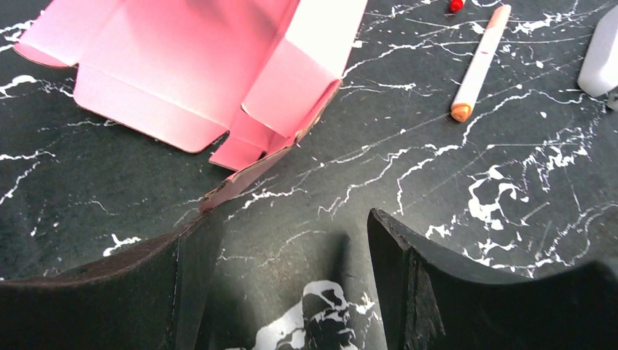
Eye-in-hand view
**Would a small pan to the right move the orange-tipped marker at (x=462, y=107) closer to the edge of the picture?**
No.

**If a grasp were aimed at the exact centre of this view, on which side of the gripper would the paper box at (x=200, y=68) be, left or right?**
Left.

